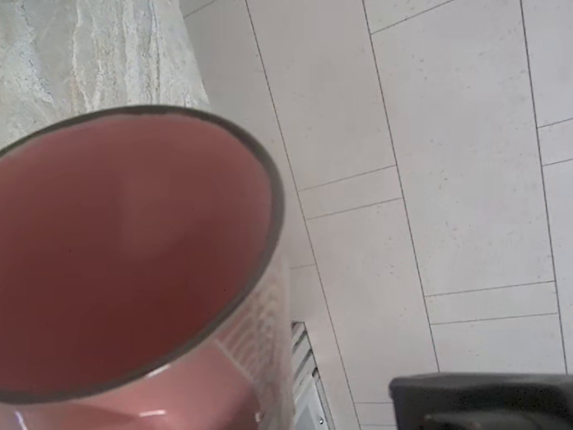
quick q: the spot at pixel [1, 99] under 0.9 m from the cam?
Yes.
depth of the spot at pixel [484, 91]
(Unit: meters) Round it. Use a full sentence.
In camera coordinates, the spot at pixel [484, 91] has a depth of 0.68 m.
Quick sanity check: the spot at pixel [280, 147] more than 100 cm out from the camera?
No.
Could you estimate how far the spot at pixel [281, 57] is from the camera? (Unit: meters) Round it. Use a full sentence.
In camera coordinates, the spot at pixel [281, 57] has a depth of 0.73 m.
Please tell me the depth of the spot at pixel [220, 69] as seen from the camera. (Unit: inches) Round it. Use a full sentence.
The spot at pixel [220, 69] sits 30 in from the camera.
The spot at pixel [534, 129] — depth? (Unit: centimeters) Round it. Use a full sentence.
Measured from the camera, the spot at pixel [534, 129] is 68 cm away.
